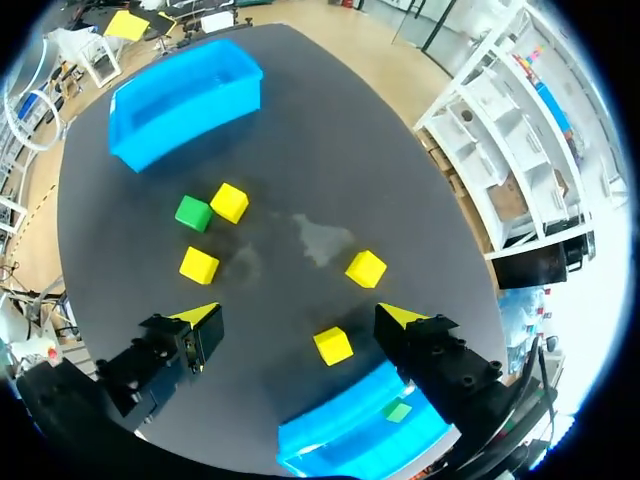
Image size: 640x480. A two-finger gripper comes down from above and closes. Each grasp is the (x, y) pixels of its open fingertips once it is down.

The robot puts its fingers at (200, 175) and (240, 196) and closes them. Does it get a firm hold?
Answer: No

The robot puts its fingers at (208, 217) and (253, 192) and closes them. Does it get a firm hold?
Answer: No

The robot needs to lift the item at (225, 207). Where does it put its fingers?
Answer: [[228, 240], [243, 176]]

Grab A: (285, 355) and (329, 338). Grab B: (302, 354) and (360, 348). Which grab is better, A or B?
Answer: B

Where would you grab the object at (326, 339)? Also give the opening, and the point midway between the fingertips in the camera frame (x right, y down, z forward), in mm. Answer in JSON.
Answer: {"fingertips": [[309, 352], [351, 333]], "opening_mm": 52, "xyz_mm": [26, 122, 213]}

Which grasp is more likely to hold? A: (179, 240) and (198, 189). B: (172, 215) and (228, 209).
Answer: A

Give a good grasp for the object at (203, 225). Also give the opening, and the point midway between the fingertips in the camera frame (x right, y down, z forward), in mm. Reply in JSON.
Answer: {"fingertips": [[180, 198], [214, 239]], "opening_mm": 74, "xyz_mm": [-132, -18, 226]}

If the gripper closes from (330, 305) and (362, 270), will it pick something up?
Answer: No

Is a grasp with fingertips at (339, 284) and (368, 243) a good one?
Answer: Yes

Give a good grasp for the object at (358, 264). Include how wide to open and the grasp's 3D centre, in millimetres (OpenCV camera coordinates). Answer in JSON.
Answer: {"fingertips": [[346, 256], [379, 284]], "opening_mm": 53, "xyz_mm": [64, 43, 236]}

